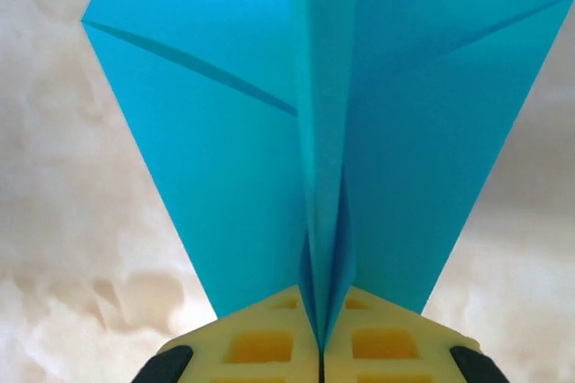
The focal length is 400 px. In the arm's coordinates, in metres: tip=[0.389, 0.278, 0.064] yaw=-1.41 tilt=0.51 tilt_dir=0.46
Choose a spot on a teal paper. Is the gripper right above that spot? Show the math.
Teal paper: at (238, 79)
Going straight down, the gripper lands at: (345, 254)
Error right in the picture: about -0.014 m
Error up in the picture: about 0.050 m
Picture right, in the arm's axes = (cos(yaw), sin(yaw)) = (cos(-1.41), sin(-1.41)) = (0.160, -0.987)
Picture up, in the arm's axes = (-sin(yaw), cos(yaw)) = (0.987, 0.160)
Move = error right * picture right + error up * picture up = -0.014 * (0.160, -0.987) + 0.050 * (0.987, 0.160) = (0.047, 0.022) m
Target = tip + move = (0.389, 0.278) + (0.047, 0.022) = (0.436, 0.300) m
Length of the move = sqrt(0.047^2 + 0.022^2) = 0.052 m
Lined up (within 0.02 m)? 0.052 >= 0.02, so no
